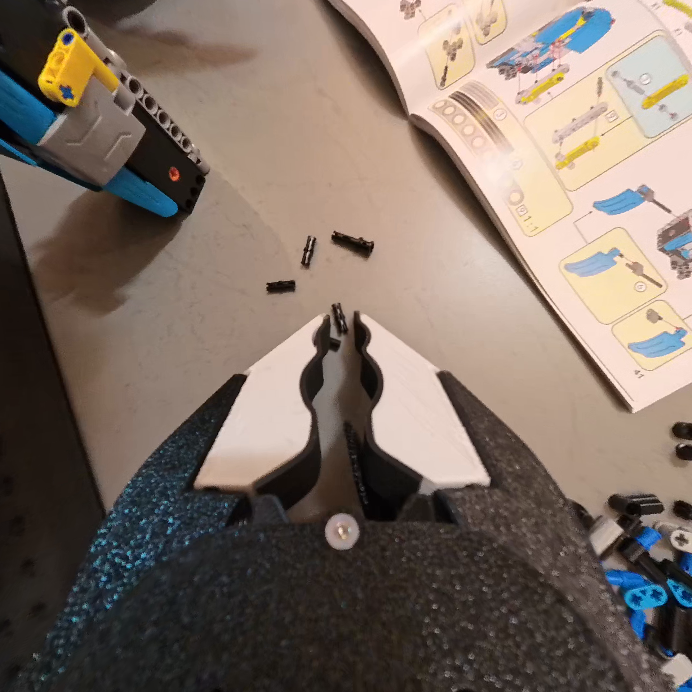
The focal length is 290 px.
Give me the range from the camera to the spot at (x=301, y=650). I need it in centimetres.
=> about 3.9 centimetres
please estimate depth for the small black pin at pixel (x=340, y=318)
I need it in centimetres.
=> about 15.5 centimetres
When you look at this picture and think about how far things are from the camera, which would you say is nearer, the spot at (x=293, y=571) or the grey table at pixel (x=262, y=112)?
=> the spot at (x=293, y=571)
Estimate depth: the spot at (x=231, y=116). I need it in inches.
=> about 7.2 inches
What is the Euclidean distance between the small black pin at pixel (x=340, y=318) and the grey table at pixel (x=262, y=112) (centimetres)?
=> about 14.1 centimetres
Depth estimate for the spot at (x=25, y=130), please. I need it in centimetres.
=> about 10.4 centimetres
